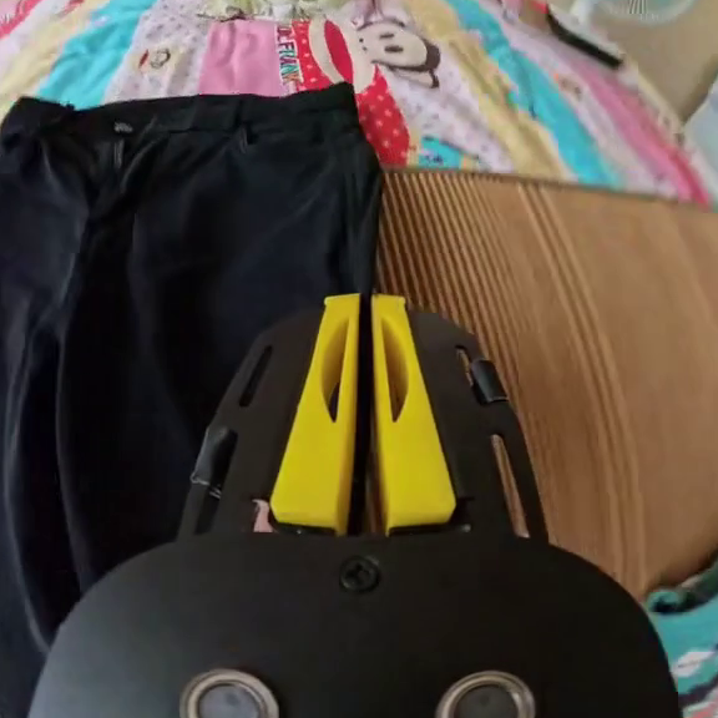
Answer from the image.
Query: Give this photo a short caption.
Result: Gripper reaching toward black trousers
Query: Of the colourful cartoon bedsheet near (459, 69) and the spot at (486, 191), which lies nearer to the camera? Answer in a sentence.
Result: In the depth comparison of the colourful cartoon bedsheet near (459, 69) and the spot at (486, 191), the closer one is the spot at (486, 191).
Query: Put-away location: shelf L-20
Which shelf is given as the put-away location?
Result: The put-away location is shelf L-20.
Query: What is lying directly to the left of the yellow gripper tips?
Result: A pair of black trousers is lying to the left of the yellow tips.
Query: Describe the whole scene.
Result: A black gripper with yellow fingertips reaches over a brown, ridged surface where a pair of black trousers is laid out. Behind it is a brightly striped fabric with cartoon characters on it. A bit of teal patterned cloth shows in the lower right corner.
